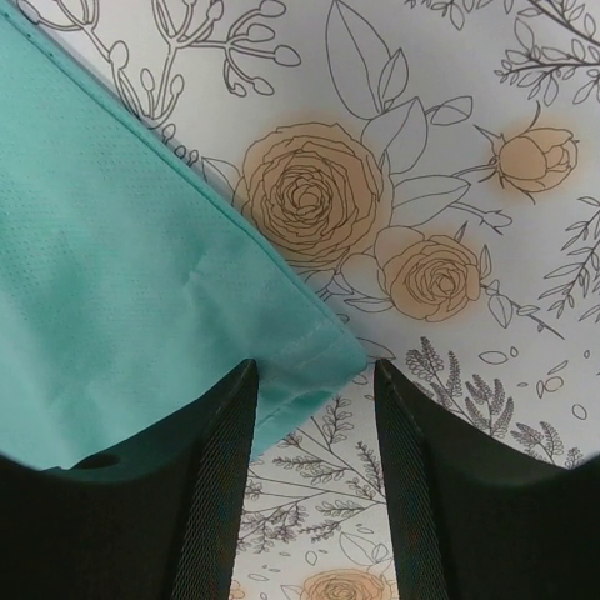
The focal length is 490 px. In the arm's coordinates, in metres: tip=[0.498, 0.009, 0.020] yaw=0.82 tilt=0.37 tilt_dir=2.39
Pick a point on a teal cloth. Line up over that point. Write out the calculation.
Teal cloth: pixel (95, 288)
Going straight down, the gripper lands at: (314, 362)
Gap right in the image ≈ -0.063 m
Gap up in the image ≈ 0.026 m
Image right, in the arm's axes = (cos(yaw), sin(yaw)) = (cos(0.82), sin(0.82)) = (0.682, 0.731)
Image up, in the arm's axes = (-sin(yaw), cos(yaw)) = (-0.731, 0.682)
Move = gap right × image right + gap up × image up = -0.063 × (0.682, 0.731) + 0.026 × (-0.731, 0.682) = (-0.062, -0.028) m
New position = tip + move = (0.498, 0.009) + (-0.062, -0.028) = (0.436, -0.019) m
Distance to move = √((-0.062)² + (-0.028)²) = 0.068 m
Already lined up (within 0.02 m)? 0.068 ≥ 0.02, so no
